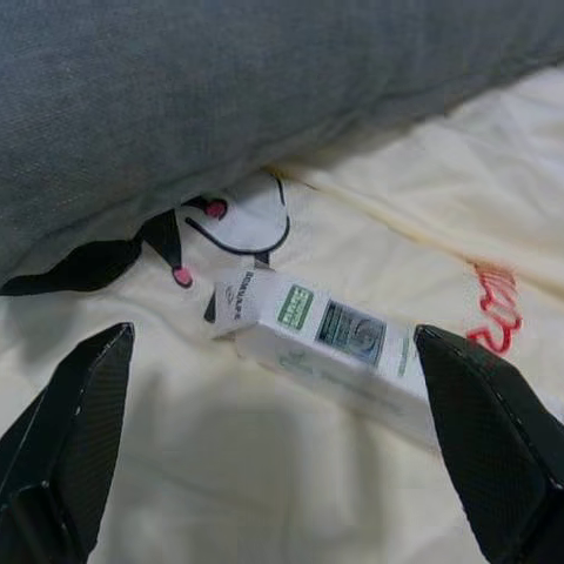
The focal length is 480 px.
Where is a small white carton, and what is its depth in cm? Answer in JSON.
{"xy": [356, 357], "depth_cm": 16.8}
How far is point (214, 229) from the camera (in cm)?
21.1
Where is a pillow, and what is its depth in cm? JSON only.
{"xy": [47, 123], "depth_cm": 12.0}
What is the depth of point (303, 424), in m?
0.182
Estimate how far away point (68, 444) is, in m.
0.072
